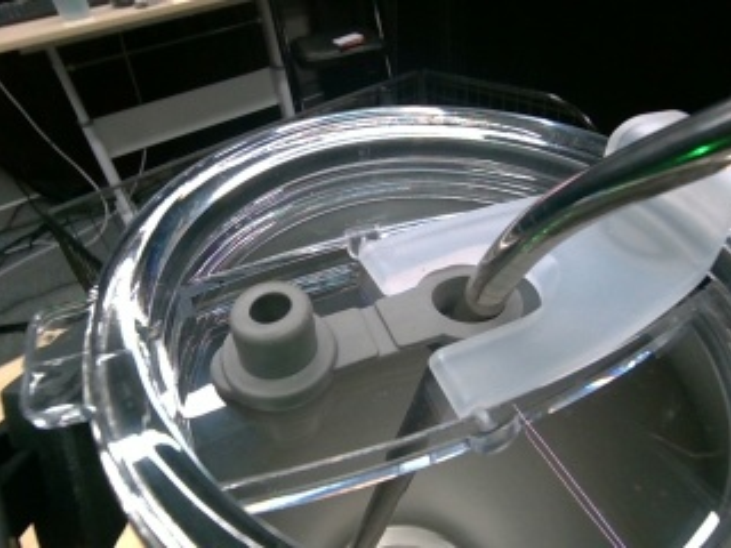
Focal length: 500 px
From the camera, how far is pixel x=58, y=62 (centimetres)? 161.2
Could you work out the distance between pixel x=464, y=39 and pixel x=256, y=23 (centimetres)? 83.0
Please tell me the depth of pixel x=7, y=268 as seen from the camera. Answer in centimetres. 185.1
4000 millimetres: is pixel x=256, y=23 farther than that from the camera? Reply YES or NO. NO
